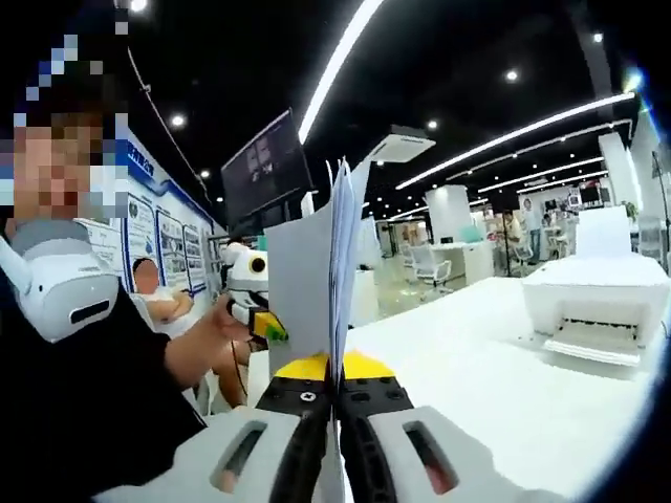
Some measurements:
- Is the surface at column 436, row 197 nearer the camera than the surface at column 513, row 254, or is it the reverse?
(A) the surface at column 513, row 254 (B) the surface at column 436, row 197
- A
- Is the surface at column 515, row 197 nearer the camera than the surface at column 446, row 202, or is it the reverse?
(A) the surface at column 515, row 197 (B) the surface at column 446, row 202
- A
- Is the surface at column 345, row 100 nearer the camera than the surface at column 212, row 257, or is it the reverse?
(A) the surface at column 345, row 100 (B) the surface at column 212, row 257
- A
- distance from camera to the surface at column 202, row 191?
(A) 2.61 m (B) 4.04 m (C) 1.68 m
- B
